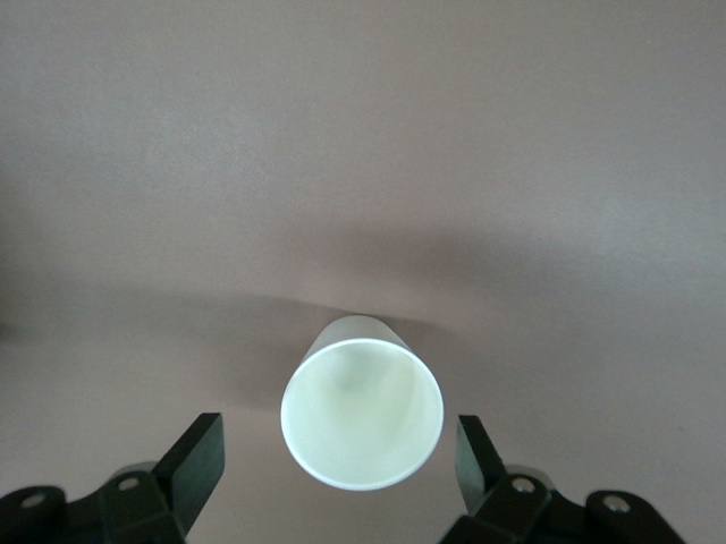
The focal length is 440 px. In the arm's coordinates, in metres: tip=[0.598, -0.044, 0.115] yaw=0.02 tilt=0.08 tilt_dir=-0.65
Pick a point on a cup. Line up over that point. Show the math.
Cup: at (371, 376)
Going straight down, the gripper lands at: (338, 347)
Error right in the image ≈ 0.021 m
Error up in the image ≈ -0.020 m
Image right, in the arm's axes = (cos(yaw), sin(yaw)) = (cos(0.02), sin(0.02)) = (1.000, 0.020)
Image up, in the arm's axes = (-sin(yaw), cos(yaw)) = (-0.020, 1.000)
Move = error right × image right + error up × image up = 0.021 × (1.000, 0.020) + (-0.020) × (-0.020, 1.000) = (0.021, -0.020) m
New position = tip + move = (0.598, -0.044) + (0.021, -0.020) = (0.619, -0.064) m
Length of the move = √(0.021² + (-0.020)²) = 0.029 m
Lined up to begin with (within 0.02 m)? 0.029 ≥ 0.02, so no
